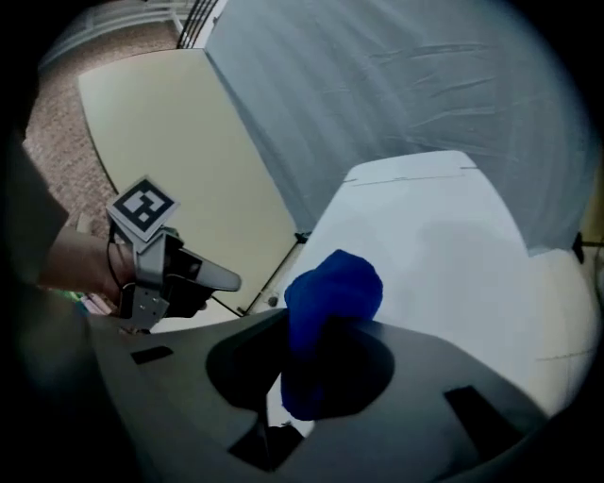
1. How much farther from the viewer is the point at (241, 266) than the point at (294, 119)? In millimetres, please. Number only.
209
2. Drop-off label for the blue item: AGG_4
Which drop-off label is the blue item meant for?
Label AGG_4
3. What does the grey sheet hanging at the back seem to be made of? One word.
Fabric
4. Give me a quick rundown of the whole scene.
A gripper with grey and black parts is holding something soft and blue over a white table. On the left, an arm wears a device with a square marker, next to a cream-coloured tabletop. A wrinkled grey sheet hangs behind the tables.
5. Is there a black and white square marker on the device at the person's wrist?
Yes, a square marker is mounted on it.
